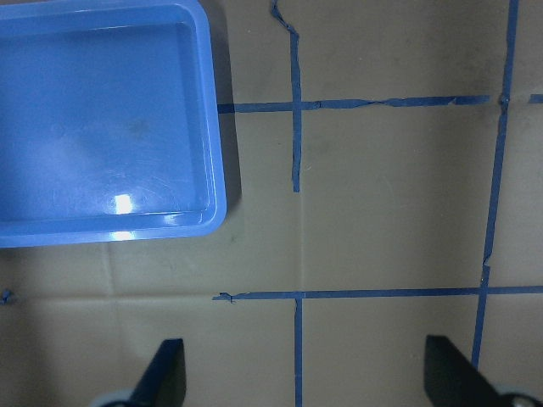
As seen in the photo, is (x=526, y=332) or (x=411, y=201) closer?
(x=411, y=201)

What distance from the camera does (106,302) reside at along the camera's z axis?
1.706ft

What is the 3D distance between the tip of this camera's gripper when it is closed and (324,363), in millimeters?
415

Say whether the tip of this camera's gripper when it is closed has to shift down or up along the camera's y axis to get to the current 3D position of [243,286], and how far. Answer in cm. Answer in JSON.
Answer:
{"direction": "down", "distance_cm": 5.1}

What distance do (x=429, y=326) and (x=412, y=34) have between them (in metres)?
0.365

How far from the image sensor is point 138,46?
0.439 m

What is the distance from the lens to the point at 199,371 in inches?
21.42

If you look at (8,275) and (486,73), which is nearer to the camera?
(486,73)

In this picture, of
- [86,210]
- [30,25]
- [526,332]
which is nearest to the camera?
[30,25]

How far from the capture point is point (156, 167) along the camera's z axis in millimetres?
473

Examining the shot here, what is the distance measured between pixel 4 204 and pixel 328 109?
0.418m

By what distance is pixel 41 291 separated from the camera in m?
0.518

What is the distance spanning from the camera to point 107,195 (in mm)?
483

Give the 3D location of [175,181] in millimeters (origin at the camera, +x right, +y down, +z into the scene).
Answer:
(-123, -24, 477)

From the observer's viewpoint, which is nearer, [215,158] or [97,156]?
[215,158]

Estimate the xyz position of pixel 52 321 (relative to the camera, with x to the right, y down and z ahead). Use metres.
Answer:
(-0.304, 0.164, 0.529)

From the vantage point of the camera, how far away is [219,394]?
1.813 feet

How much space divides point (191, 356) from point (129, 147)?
29.3 cm

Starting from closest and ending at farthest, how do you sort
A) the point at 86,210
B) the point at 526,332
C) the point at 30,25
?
the point at 30,25 → the point at 86,210 → the point at 526,332

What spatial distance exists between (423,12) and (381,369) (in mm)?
452

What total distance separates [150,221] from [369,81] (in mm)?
305

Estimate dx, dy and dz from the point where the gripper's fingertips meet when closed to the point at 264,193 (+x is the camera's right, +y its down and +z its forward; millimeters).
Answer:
(-26, -69, 320)

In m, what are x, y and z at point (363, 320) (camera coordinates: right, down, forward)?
(0.115, 0.160, 0.520)

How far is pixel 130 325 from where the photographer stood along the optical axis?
0.528 m

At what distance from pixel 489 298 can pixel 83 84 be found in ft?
1.858

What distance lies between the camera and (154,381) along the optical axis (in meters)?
0.115

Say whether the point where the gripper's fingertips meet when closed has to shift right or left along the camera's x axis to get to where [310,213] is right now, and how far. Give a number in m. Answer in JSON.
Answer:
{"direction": "right", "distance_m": 0.030}
